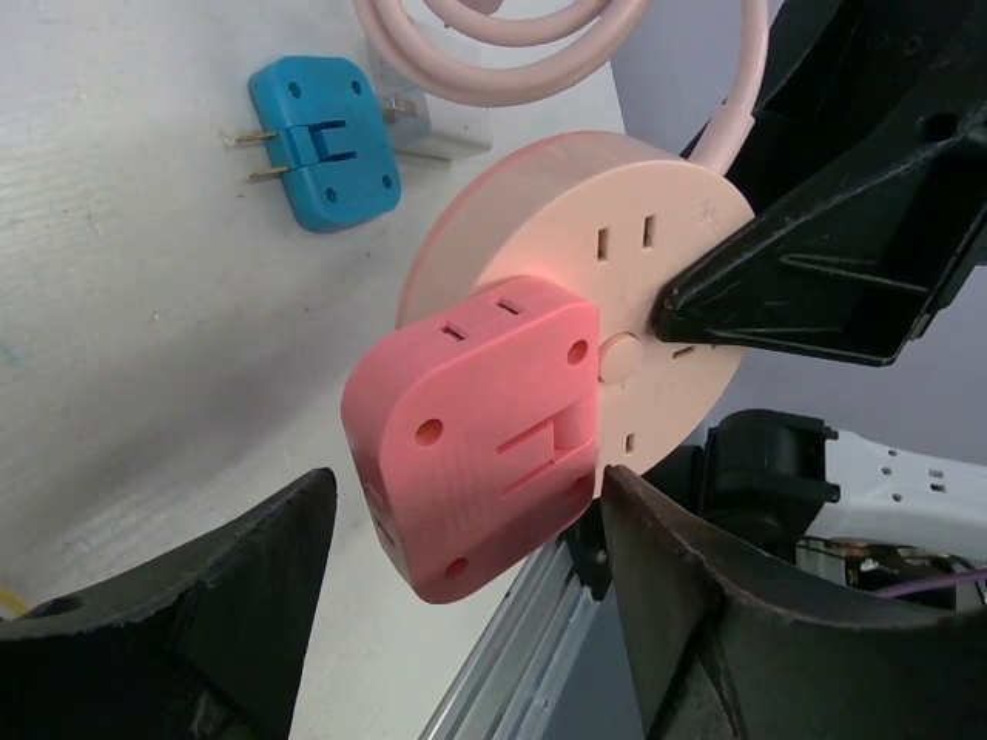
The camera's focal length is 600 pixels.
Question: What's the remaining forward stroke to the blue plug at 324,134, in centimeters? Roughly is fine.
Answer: 15 cm.

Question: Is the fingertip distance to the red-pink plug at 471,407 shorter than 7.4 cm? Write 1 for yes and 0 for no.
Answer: 1

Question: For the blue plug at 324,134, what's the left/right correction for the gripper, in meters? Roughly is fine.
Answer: 0.06 m to the left.

